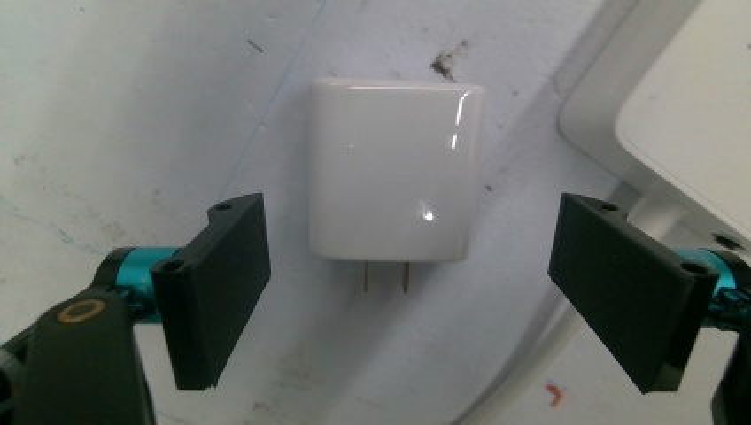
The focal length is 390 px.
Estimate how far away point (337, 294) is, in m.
0.139
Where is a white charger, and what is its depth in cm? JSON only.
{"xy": [395, 128], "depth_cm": 9.8}
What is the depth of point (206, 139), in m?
0.123
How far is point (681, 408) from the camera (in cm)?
15.8
